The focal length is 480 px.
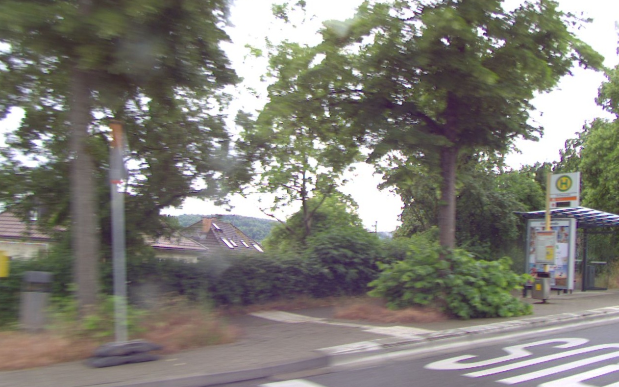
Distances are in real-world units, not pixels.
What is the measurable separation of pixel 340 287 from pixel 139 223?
19.8 feet

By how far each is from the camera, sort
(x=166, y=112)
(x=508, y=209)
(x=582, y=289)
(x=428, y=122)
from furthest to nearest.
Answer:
(x=508, y=209) > (x=582, y=289) > (x=428, y=122) > (x=166, y=112)

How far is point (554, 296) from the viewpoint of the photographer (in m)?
13.3

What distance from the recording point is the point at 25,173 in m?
11.4

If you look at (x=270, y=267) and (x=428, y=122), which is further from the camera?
(x=270, y=267)

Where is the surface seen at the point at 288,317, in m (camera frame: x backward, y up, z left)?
(-10.01, -2.51, 0.44)

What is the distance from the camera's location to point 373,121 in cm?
1061

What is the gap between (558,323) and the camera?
970 cm

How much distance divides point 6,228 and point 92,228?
24.6 metres

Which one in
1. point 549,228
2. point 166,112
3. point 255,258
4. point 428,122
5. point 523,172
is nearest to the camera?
point 166,112

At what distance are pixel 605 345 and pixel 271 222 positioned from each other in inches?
555

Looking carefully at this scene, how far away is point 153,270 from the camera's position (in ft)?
35.7

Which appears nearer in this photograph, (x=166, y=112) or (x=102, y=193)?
(x=166, y=112)

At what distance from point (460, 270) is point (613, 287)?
8849 millimetres

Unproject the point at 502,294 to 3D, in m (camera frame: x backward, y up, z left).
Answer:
(-10.45, -2.10, -4.14)

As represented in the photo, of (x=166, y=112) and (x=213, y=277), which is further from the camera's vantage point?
(x=213, y=277)

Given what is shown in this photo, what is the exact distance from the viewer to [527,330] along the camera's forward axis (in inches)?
355

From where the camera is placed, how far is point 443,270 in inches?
428

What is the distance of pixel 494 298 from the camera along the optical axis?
10215mm

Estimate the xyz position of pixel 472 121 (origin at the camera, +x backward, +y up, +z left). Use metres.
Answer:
(-10.97, 1.51, -3.57)

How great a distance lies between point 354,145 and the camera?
14.0 meters

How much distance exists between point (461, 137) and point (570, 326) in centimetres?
456

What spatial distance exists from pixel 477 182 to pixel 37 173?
14749mm
